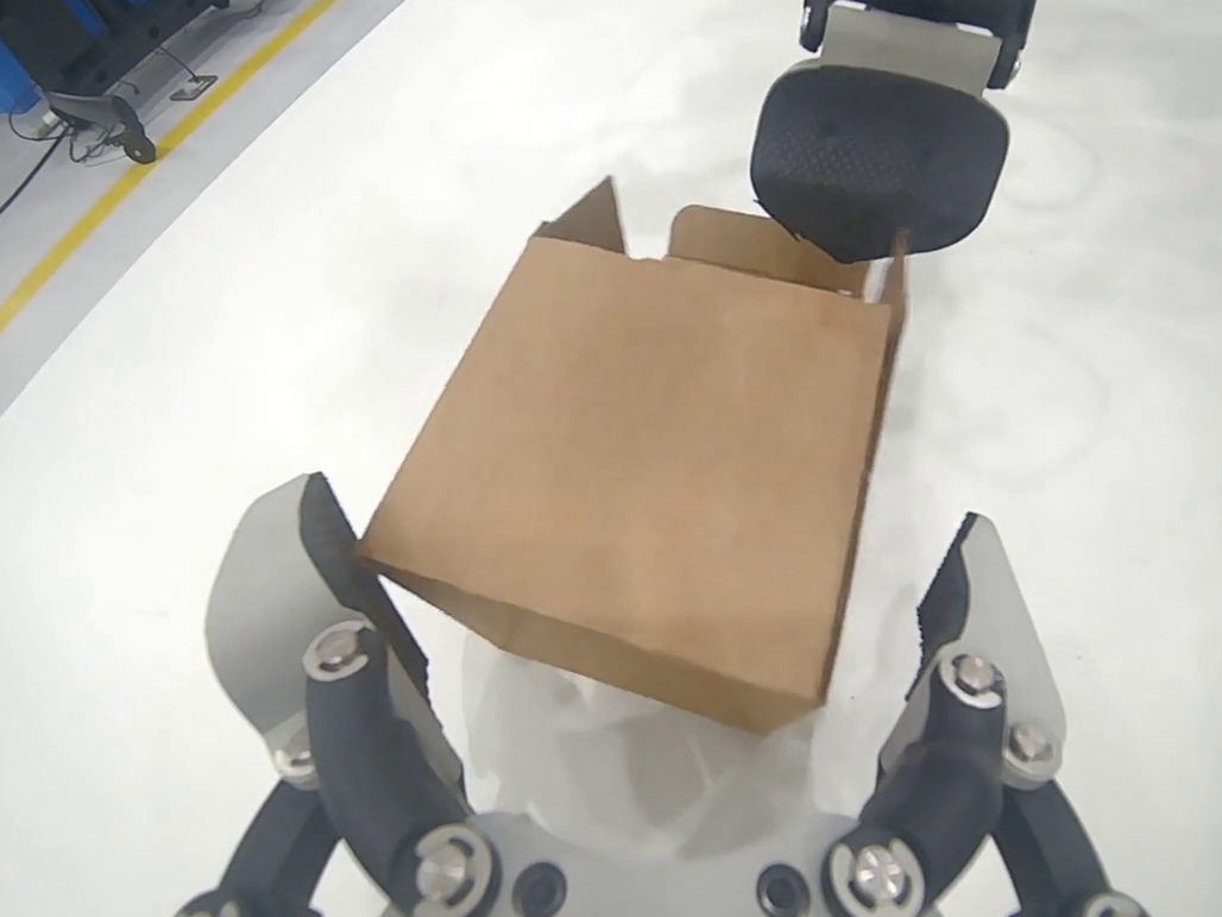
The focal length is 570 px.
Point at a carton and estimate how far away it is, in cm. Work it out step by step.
Pixel: (643, 447)
Edge pixels: (439, 396), (863, 501)
Apparent size = √((863 - 439)² + (501 - 396)²) = 437 px
Physical size ≈ 7.8 cm
Depth = focal length × physical size / apparent size = 570 × 7.8 / 437 = 10.2 cm
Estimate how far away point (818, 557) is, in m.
0.097
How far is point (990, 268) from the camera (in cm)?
22.6
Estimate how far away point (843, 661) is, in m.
0.162
